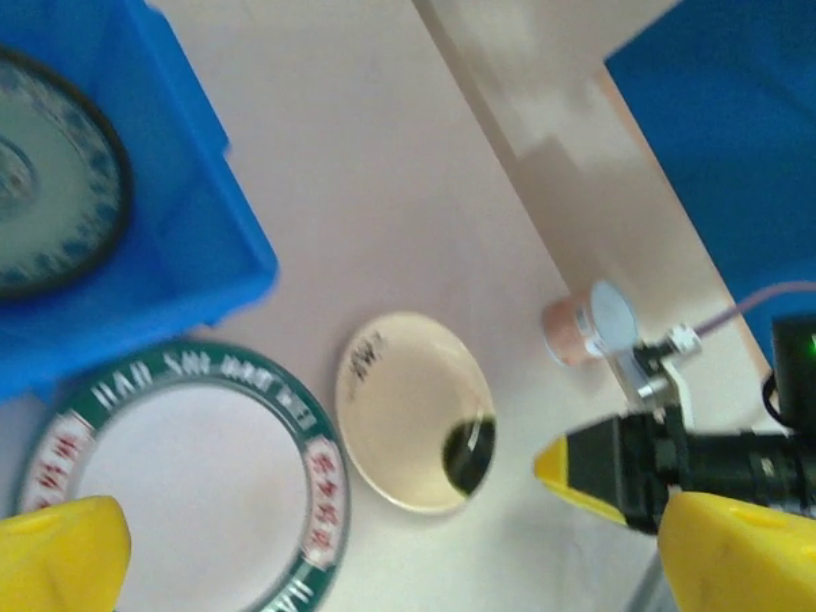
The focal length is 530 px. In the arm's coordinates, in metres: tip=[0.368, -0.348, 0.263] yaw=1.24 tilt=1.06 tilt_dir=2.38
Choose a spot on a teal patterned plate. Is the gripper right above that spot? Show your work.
Teal patterned plate: at (18, 169)
Going straight down, the gripper lands at: (117, 567)
Offset right in the image ~ -0.095 m
Offset up in the image ~ 0.196 m
Image right, in the arm's axes = (cos(yaw), sin(yaw)) = (cos(1.24), sin(1.24)) = (0.325, 0.946)
Image up, in the arm's axes = (-sin(yaw), cos(yaw)) = (-0.946, 0.325)
Move = offset right * image right + offset up * image up = -0.095 * (0.325, 0.946) + 0.196 * (-0.946, 0.325) = (-0.216, -0.026) m
Goal = tip + move = (0.368, -0.348) + (-0.216, -0.026) = (0.152, -0.374) m
Distance to move = sqrt((-0.216)**2 + (-0.026)**2) = 0.218 m
Lined up (within 0.02 m)? 0.218 >= 0.02, so no
